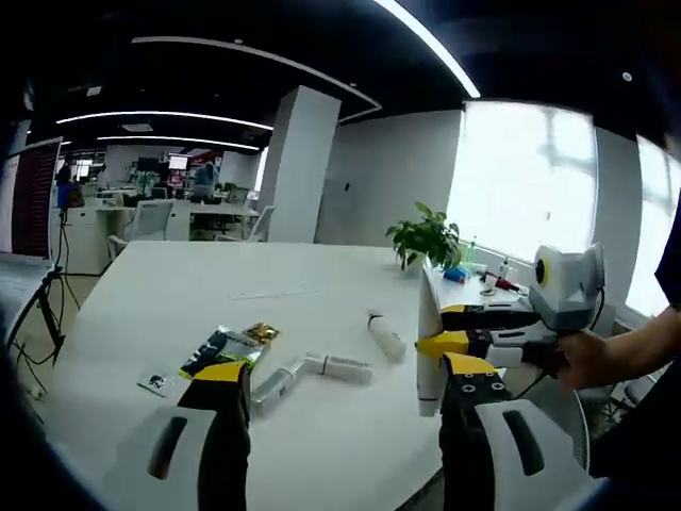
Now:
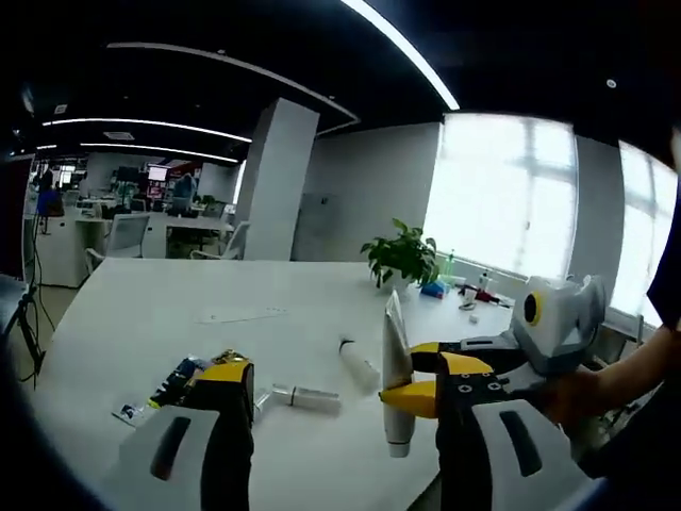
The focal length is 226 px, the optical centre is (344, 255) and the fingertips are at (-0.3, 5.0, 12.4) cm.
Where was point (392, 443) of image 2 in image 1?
[422, 400]
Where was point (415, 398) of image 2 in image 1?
[448, 346]
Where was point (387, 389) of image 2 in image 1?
[423, 338]
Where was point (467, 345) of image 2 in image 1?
[489, 307]
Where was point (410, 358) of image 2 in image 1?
[441, 318]
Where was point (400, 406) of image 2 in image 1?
[434, 355]
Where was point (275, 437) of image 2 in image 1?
[306, 404]
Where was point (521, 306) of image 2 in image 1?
[534, 272]
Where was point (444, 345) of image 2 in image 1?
[468, 307]
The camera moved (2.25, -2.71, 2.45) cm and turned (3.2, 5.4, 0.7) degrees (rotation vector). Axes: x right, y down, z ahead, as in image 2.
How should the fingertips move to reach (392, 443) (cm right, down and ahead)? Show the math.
Match in image 1: (422, 400)
Lens distortion: too large to triangulate
Depth ~ 16.3 cm
Right of the camera ~ 4.7 cm
Down from the camera ~ 18.7 cm
Offset = (right, down, depth) - fingertips = (4.7, 18.7, 16.3) - (-0.3, 5.0, 12.4) = (5.0, 13.7, 3.9) cm
Would closing now pinch that exact spot? no
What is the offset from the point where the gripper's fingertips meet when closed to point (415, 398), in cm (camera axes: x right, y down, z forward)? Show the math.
Match in image 1: (448, 346)
Lens distortion: too large to triangulate
Depth ~ 13.1 cm
Right of the camera ~ 5.0 cm
Down from the camera ~ 10.2 cm
Offset = (right, down, depth) - fingertips = (5.0, 10.2, 13.1) - (-0.3, 5.0, 12.4) = (5.3, 5.2, 0.7) cm
Would closing now pinch that exact spot? no
